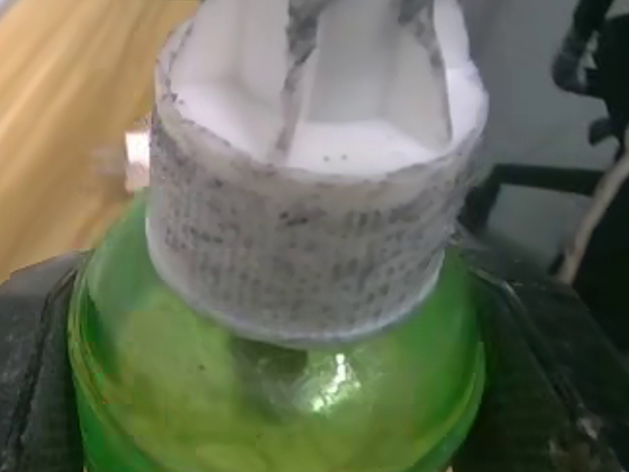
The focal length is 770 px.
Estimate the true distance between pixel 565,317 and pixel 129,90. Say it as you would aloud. sixteen inches
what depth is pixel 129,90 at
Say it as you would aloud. seventeen inches
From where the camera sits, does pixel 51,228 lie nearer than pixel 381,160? nope
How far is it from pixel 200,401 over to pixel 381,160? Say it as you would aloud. one inch
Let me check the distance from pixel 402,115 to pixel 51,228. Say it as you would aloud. twelve inches
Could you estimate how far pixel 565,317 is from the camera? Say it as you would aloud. three inches
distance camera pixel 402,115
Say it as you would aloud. two inches
